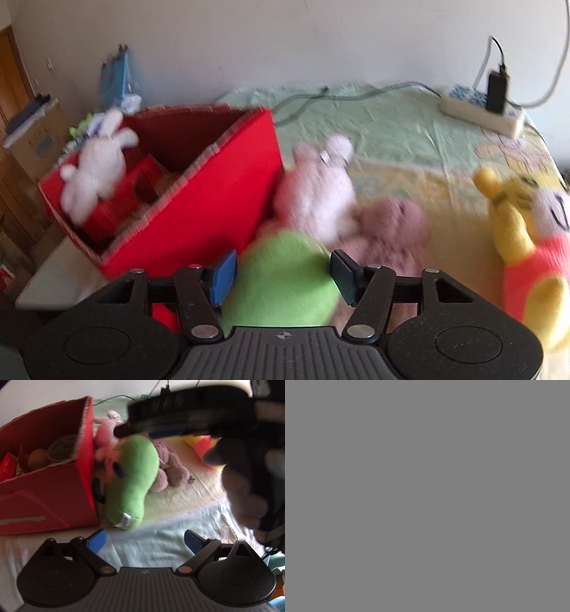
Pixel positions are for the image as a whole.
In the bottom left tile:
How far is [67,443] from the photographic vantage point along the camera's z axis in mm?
217

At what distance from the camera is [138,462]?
0.156 m

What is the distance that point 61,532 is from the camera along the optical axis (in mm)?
171

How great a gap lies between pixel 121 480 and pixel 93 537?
7.7 cm

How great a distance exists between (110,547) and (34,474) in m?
0.142

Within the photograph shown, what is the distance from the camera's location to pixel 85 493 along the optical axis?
119 millimetres

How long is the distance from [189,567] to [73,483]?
10.8 centimetres

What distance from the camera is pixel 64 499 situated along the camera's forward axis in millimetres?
117

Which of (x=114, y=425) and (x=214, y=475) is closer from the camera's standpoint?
(x=114, y=425)

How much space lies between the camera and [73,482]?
10.2cm

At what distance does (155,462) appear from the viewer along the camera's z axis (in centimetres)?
17.7

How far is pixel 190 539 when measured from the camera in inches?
4.65

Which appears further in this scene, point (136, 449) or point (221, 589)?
point (136, 449)

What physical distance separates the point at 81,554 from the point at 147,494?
0.178 m

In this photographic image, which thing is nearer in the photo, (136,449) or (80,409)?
(136,449)

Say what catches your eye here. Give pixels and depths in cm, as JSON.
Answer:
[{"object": "sheet", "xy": [160, 545], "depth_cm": 19.0}]

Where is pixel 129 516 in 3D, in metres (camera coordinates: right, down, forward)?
(-0.022, 0.022, 0.161)

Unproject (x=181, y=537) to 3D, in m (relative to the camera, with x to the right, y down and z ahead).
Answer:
(0.053, 0.061, 0.201)
